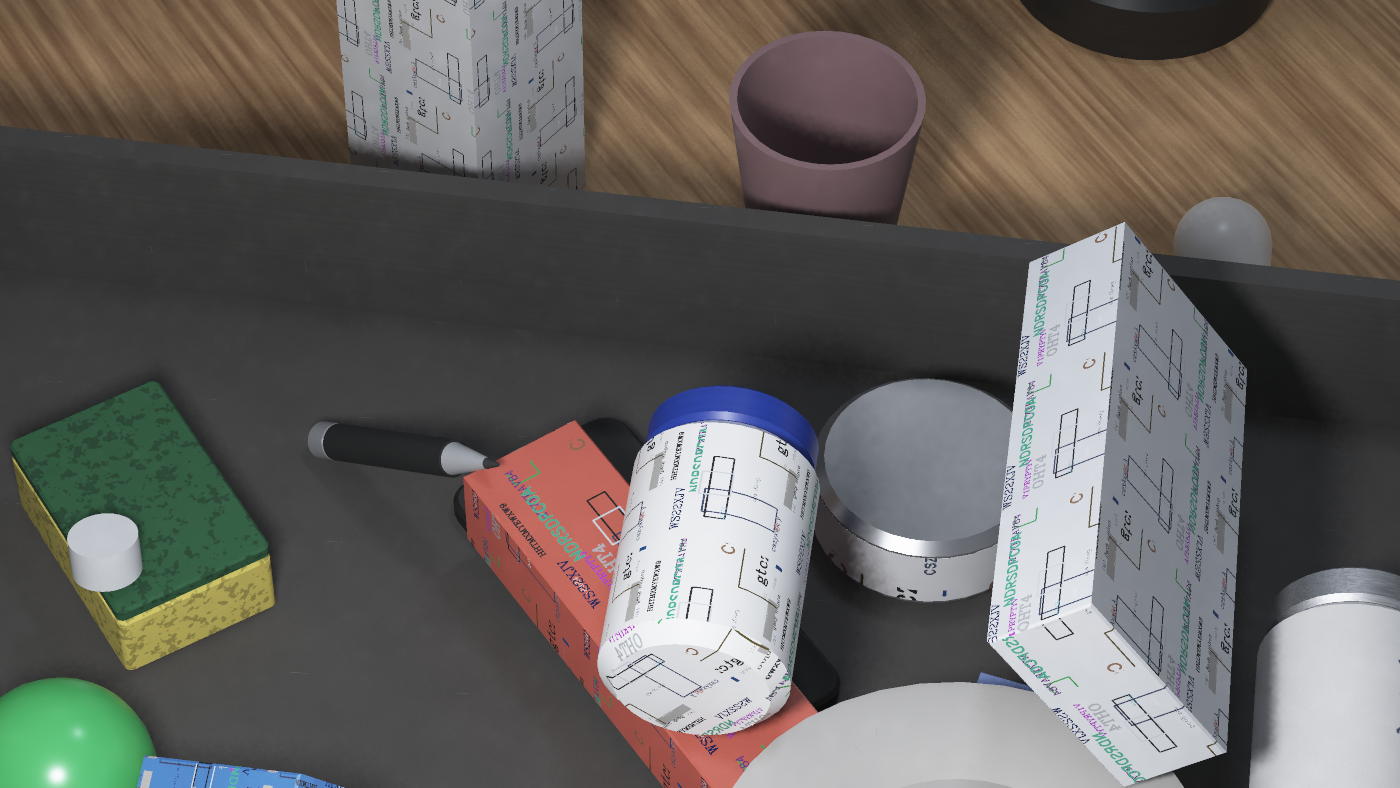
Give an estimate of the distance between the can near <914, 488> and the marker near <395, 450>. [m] About 0.19 m.
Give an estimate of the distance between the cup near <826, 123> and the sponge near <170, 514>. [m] About 0.30 m.
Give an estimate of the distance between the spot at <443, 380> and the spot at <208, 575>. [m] About 0.15 m.
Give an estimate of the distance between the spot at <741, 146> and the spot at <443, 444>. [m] About 0.17 m.
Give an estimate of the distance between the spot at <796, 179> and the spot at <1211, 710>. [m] About 0.28 m.
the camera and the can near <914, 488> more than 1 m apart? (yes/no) Yes.
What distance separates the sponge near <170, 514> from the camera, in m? About 1.38 m.
